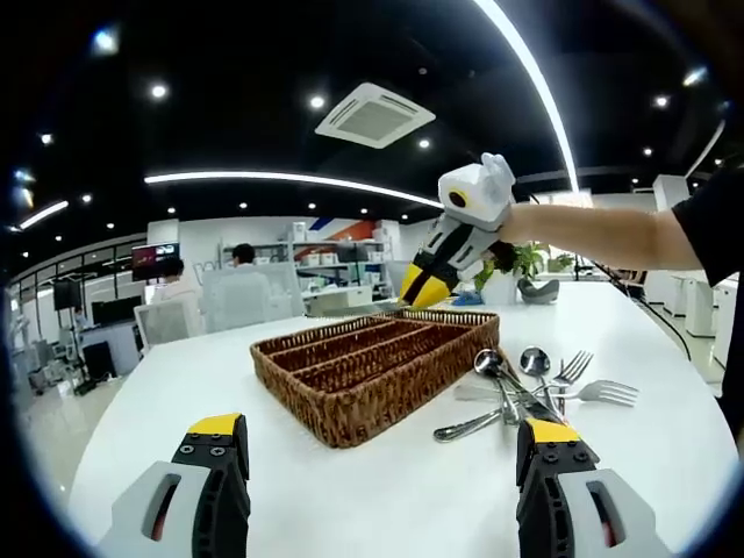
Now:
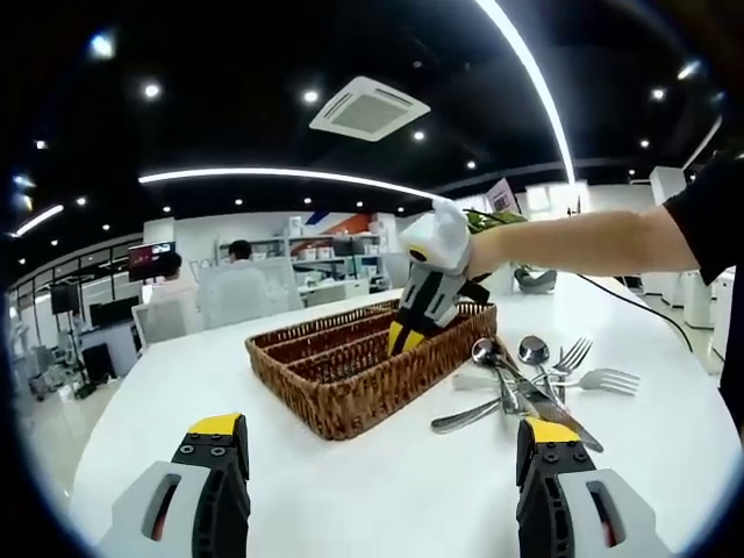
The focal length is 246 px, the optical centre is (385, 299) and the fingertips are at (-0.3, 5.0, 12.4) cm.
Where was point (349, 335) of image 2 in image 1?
[353, 344]
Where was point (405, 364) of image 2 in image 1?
[409, 374]
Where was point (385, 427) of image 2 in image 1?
[388, 435]
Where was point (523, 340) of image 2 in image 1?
[525, 351]
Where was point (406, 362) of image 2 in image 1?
[410, 372]
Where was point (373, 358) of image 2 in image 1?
[377, 367]
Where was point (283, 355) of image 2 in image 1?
[287, 362]
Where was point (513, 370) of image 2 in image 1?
[514, 381]
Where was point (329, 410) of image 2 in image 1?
[335, 419]
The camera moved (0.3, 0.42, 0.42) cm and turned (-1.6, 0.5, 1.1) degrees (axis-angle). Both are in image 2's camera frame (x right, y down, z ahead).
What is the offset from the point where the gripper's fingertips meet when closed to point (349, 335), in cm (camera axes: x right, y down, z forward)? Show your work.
Same point in image 1: (353, 344)
Lens distortion: small
Corrected for the turn = (353, 344) rotated by (1.6, -0.5, -1.1) degrees = (352, 338)
Disparity in x = 352 - 349 = 3 px, too small to triangulate
Depth ≈ 38.2 cm
Right of the camera ≈ -5.7 cm
Down from the camera ≈ 5.7 cm
From the fingertips = (right, down, depth) - fingertips = (-5.7, 5.7, 38.2) - (-0.3, 5.0, 12.4) = (-5.4, 0.7, 25.8) cm
Between the fingers? no
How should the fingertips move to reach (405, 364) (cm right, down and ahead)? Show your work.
Same point in image 1: (409, 374)
Lens distortion: small
Corrected for the turn = (409, 374) rotated by (1.6, -0.5, -1.1) degrees = (408, 366)
Disparity in x = 408 - 405 = 3 px, too small to triangulate
Depth ≈ 21.6 cm
Right of the camera ≈ 1.8 cm
Down from the camera ≈ 5.9 cm
From the fingertips = (right, down, depth) - fingertips = (1.8, 5.9, 21.6) - (-0.3, 5.0, 12.4) = (2.1, 0.9, 9.2) cm
Between the fingers? no
